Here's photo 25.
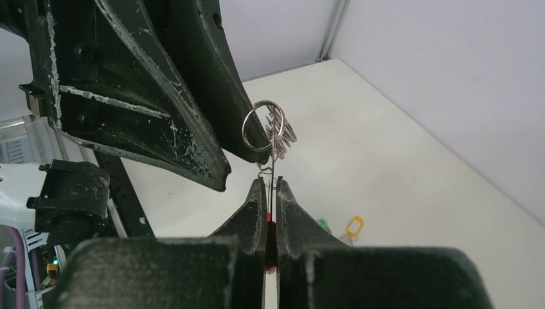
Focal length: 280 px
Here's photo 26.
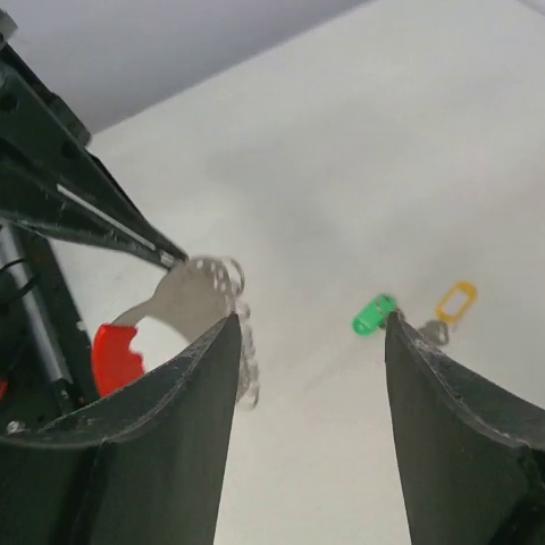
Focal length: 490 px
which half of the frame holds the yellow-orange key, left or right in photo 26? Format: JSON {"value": "right"}
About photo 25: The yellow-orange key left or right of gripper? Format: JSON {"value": "right"}
